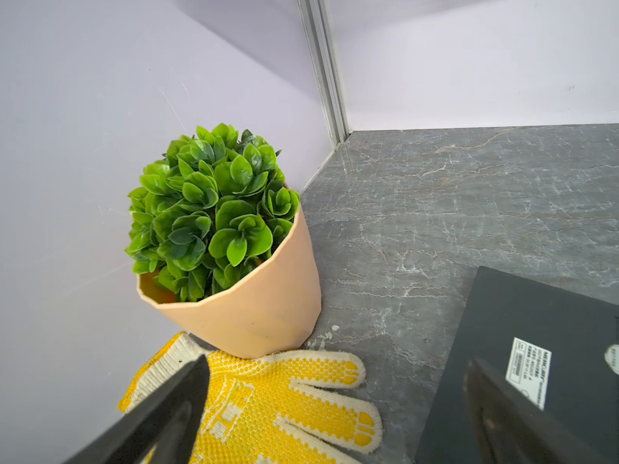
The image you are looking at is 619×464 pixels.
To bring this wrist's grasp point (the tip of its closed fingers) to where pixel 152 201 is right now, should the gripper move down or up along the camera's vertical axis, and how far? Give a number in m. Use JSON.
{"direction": "up", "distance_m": 0.070}

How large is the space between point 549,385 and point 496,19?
450 mm

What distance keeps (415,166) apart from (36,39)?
43.6cm

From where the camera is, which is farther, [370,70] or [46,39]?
[370,70]

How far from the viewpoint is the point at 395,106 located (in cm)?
50.7

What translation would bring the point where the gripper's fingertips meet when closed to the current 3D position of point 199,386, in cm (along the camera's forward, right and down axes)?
(0.0, -4.5, 0.1)

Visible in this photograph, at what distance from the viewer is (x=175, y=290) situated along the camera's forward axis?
0.213m

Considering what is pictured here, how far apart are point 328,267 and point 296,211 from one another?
0.135 meters

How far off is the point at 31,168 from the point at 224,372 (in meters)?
0.233

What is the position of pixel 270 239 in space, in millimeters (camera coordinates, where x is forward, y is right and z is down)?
(192, -27, 5)

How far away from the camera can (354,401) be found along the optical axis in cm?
20.6

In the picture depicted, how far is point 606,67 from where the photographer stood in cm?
32.5

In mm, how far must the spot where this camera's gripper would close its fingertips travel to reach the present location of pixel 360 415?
136

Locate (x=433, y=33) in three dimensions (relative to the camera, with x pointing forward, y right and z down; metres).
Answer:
(0.406, 0.203, -0.303)

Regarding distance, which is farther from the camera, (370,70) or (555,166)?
(370,70)

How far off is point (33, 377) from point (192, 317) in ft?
0.675

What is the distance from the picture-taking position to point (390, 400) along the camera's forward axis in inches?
8.06

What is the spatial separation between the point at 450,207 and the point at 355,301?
0.568 ft

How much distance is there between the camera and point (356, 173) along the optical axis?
445 millimetres

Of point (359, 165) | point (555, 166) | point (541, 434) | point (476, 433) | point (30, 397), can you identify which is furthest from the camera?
point (359, 165)

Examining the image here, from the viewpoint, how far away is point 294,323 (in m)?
0.231

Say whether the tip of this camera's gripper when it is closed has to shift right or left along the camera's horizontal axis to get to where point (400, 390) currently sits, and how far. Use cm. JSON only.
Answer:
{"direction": "right", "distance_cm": 6.7}

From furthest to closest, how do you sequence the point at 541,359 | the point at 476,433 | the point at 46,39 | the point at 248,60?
the point at 248,60 → the point at 46,39 → the point at 541,359 → the point at 476,433

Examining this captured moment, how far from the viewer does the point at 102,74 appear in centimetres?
27.0

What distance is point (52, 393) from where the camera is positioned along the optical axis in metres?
0.275

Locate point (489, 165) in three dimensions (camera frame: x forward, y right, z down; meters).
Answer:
(0.355, 0.260, -0.090)

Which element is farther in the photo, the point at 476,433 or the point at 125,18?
the point at 125,18
